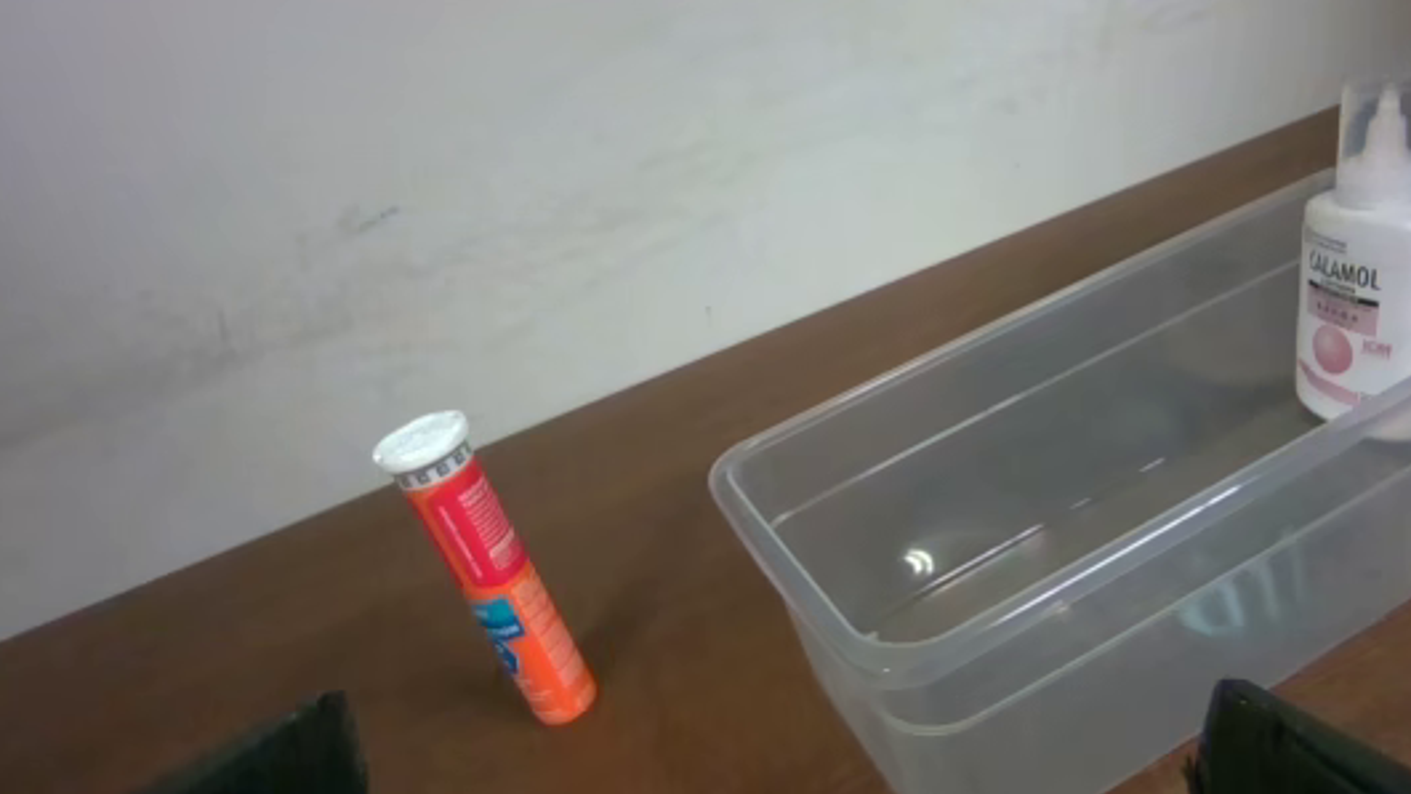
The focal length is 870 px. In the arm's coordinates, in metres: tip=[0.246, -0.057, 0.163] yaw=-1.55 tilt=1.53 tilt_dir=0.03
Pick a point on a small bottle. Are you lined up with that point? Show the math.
Small bottle: at (1380, 241)
Spot straight below the gripper: below the image
Offset right in the image: about 0.213 m
Offset up in the image: about 0.254 m
Image right, in the arm's axes = (cos(yaw), sin(yaw)) = (cos(-1.55), sin(-1.55)) = (0.021, -1.000)
Image up, in the arm's axes = (-sin(yaw), cos(yaw)) = (1.000, 0.021)
Move = offset right * image right + offset up * image up = 0.213 * (0.021, -1.000) + 0.254 * (1.000, 0.021) = (0.258, -0.208) m
Goal = tip + move = (0.246, -0.057) + (0.258, -0.208) = (0.504, -0.265) m
Distance to move = sqrt(0.258^2 + (-0.208)^2) = 0.331 m
Lined up (within 0.02 m)? 0.331 >= 0.02, so no
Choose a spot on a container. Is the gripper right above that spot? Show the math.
Container: at (1066, 528)
Spot straight below the gripper: below the image
Offset right in the image: about 0.078 m
Offset up in the image: about 0.235 m
Image right, in the arm's axes = (cos(yaw), sin(yaw)) = (cos(-1.55), sin(-1.55)) = (0.021, -1.000)
Image up, in the arm's axes = (-sin(yaw), cos(yaw)) = (1.000, 0.021)
Move = offset right * image right + offset up * image up = 0.078 * (0.021, -1.000) + 0.235 * (1.000, 0.021) = (0.237, -0.073) m
Goal = tip + move = (0.246, -0.057) + (0.237, -0.073) = (0.483, -0.130) m
Distance to move = sqrt(0.237^2 + (-0.073)^2) = 0.248 m
Lined up (within 0.02 m)? 0.248 >= 0.02, so no
